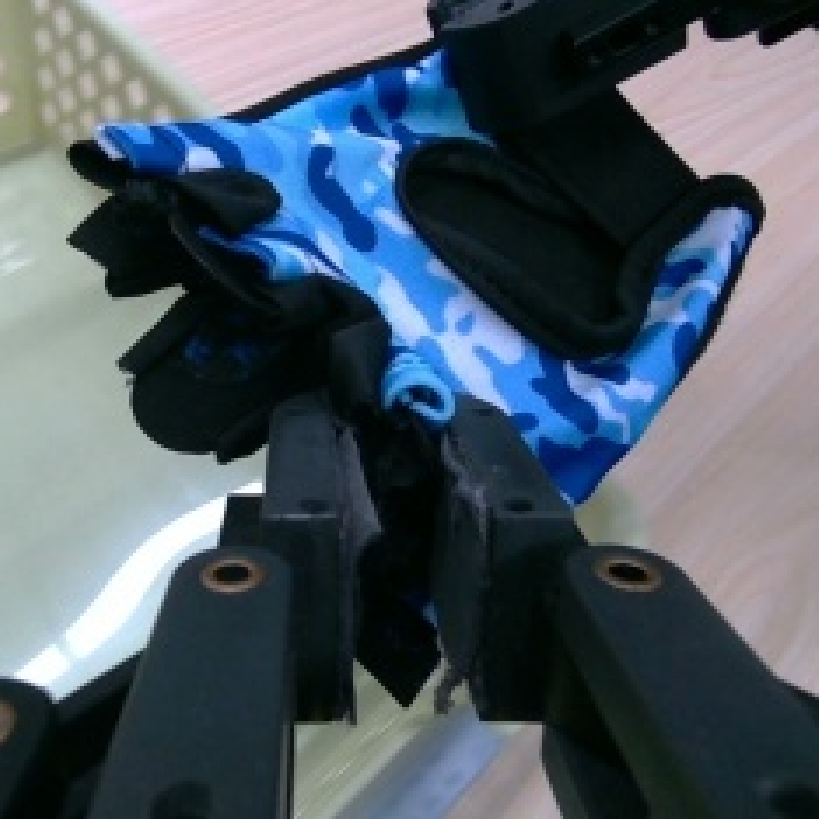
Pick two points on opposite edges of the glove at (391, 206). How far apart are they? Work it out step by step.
Physical size ~ 8.9 cm
Edge pixels: (203, 121), (700, 346)
Apparent size = sqrt((700 - 203)**2 + (346 - 121)**2) = 546 px
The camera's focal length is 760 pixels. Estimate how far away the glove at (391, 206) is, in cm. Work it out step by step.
Depth = focal length * physical size / apparent size = 760 * 8.9 / 546 = 12.4 cm
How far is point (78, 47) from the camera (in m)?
0.27
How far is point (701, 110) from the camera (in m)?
0.44
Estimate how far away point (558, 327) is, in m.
0.13
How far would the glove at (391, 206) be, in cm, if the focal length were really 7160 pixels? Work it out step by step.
Depth = focal length * physical size / apparent size = 7160 * 8.9 / 546 = 116.7 cm
